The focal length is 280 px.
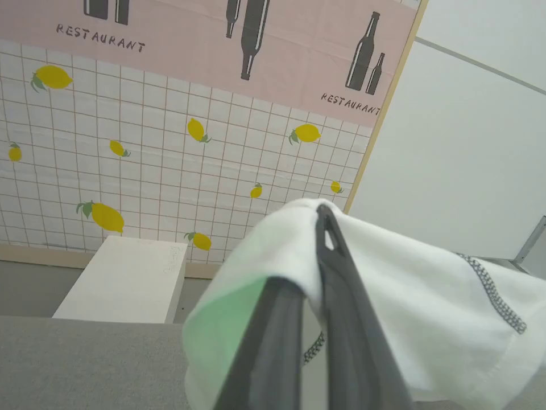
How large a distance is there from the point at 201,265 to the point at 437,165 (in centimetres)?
97.3

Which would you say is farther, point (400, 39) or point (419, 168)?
point (419, 168)

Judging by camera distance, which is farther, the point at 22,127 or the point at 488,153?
the point at 488,153

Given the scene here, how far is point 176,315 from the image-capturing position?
847 mm

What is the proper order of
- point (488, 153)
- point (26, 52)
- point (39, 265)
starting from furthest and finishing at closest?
1. point (488, 153)
2. point (39, 265)
3. point (26, 52)

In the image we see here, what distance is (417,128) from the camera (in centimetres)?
97.3

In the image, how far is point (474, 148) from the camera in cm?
103.5

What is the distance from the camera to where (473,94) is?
0.924 meters

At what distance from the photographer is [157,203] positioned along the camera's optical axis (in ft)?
2.687

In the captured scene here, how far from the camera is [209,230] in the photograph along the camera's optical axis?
0.884 m

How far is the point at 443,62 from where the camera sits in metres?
0.861

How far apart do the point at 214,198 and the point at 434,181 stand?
2.910ft

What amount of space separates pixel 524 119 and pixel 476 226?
0.517 m

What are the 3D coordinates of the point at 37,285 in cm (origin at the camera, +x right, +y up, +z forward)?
(-66.3, -22.5, 84.0)

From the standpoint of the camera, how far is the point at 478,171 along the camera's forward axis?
1.090 m

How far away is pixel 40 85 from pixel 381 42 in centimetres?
80.0

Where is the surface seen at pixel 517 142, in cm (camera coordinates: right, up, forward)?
(101.8, 26.2, 103.7)

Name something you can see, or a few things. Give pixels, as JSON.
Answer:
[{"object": "garment", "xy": [452, 307]}]
